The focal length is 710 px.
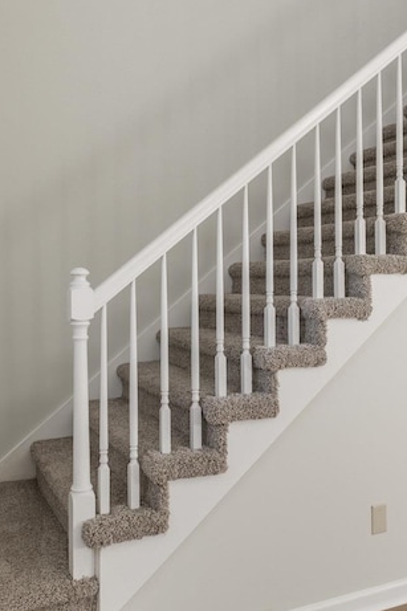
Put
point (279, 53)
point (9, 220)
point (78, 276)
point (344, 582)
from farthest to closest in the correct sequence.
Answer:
point (279, 53)
point (9, 220)
point (344, 582)
point (78, 276)

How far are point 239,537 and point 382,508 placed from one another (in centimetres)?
69

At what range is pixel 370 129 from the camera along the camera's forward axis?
4273 millimetres

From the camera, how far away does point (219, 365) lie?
2524mm

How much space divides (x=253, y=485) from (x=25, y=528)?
892 millimetres

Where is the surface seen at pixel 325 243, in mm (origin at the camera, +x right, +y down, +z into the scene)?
(611, -313, 3472)

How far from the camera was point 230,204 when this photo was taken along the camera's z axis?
3.94 m

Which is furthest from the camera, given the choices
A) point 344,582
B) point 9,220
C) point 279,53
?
point 279,53

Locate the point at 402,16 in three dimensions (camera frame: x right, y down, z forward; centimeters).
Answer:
(132, -192, 449)

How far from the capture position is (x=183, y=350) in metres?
3.37

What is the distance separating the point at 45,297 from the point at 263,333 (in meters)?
1.14

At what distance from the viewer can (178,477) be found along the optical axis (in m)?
2.48

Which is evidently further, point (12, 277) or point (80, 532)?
point (12, 277)

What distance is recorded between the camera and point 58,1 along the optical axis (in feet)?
11.4

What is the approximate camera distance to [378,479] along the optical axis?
2.97m

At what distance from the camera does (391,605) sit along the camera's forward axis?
3009 mm

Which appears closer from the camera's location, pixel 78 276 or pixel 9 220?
pixel 78 276

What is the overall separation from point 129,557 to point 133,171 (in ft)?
6.52

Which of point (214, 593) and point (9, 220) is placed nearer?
point (214, 593)

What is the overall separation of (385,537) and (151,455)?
1165 millimetres

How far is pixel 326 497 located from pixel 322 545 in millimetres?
188

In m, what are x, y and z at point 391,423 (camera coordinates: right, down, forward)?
(0.80, 0.50, 2.99)

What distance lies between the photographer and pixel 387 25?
14.6 ft
